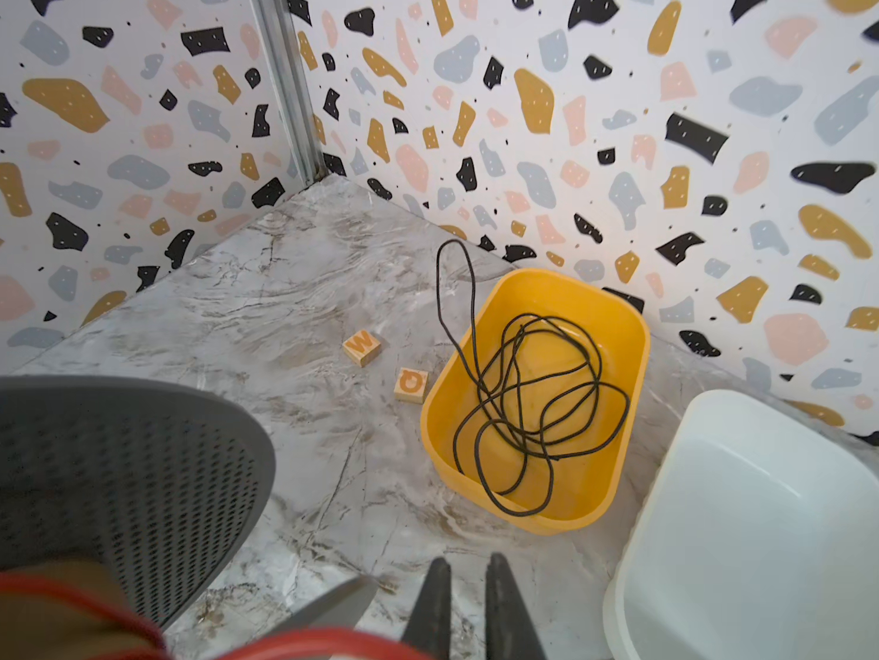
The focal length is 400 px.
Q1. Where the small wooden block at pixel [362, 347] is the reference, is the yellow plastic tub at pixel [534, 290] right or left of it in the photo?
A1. Right

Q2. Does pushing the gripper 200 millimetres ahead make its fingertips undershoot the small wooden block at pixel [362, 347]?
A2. Yes

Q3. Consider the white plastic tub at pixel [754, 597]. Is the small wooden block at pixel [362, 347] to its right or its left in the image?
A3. Left

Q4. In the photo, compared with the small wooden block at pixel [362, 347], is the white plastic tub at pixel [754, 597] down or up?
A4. Down

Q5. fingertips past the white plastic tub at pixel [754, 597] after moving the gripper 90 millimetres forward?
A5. No

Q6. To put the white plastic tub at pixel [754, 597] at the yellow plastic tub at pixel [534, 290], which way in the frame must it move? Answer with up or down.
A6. Up

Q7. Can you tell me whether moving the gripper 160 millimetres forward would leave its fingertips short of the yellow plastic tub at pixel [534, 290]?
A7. Yes

